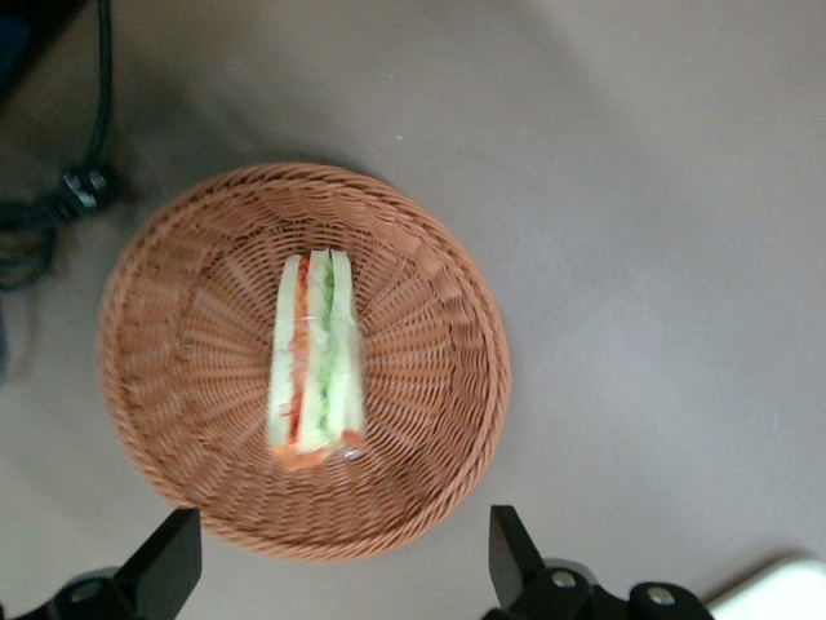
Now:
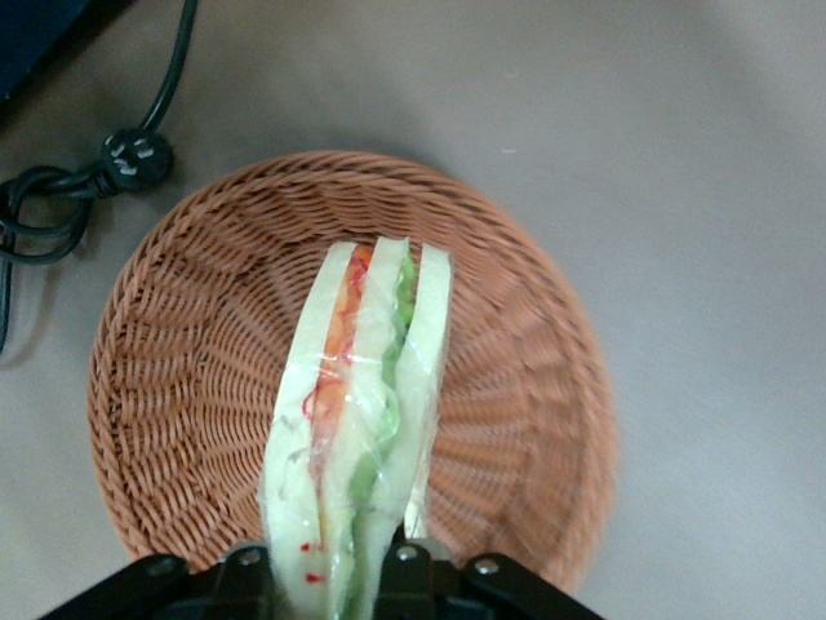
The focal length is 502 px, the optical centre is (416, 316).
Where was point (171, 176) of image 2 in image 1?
[122, 196]
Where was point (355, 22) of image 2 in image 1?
[256, 45]
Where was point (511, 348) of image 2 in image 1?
[426, 289]
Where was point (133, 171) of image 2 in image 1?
[92, 199]
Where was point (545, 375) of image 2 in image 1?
[454, 305]
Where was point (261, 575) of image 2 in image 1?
on the gripper
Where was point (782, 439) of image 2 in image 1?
[626, 321]
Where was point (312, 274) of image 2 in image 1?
[264, 261]
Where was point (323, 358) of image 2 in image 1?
[294, 324]
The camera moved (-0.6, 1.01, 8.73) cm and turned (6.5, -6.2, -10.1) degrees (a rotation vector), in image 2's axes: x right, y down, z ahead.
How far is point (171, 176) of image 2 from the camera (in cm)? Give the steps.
Same point in image 1: (122, 196)
Lens distortion: small
With the camera's turn undone = (122, 196) rotated by (-6.5, 6.2, 10.1) degrees = (215, 218)
Shift in x = 215 - 171 = 44 px
Pixels from centre = 215 - 416 = -201 px
Depth = (focal length * move right - pixels from centre * move ahead) / shift = (502 * (-0.6) - (-201) * 8.73) / 44 = (-301.2 - (-1754.73)) / 44 = 1453.53 / 44 = 33.0 cm
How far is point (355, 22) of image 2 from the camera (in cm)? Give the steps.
Same point in image 1: (256, 45)
Lens distortion: small
With the camera's turn undone = (256, 45) rotated by (-6.5, 6.2, 10.1) degrees = (362, 102)
Shift in y = 102 - 22 = 80 px
Pixels from centre = 102 - 316 = -214 px
Depth = (focal length * move down - pixels from centre * move ahead) / shift = (502 * 1.01 - (-214) * 8.73) / 80 = (507.02 - (-1868.22)) / 80 = 2375.24 / 80 = 29.7 cm
